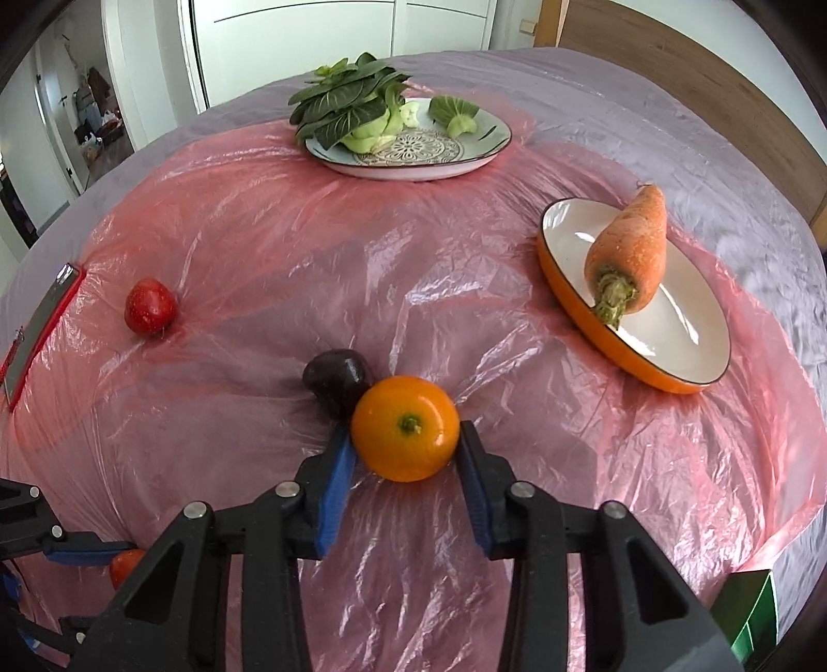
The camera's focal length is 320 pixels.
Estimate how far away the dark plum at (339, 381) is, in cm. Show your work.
Actual span ≈ 2.4 cm
Endpoints: (318, 399), (365, 361)
Span in the image = √((365 - 318)² + (399 - 361)²) = 60 px
Depth = focal length × actual span / span in the image = 320 × 2.4 / 60 = 12.8 cm
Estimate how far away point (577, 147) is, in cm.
25.3
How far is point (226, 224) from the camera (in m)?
0.17
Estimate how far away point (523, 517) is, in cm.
6.9
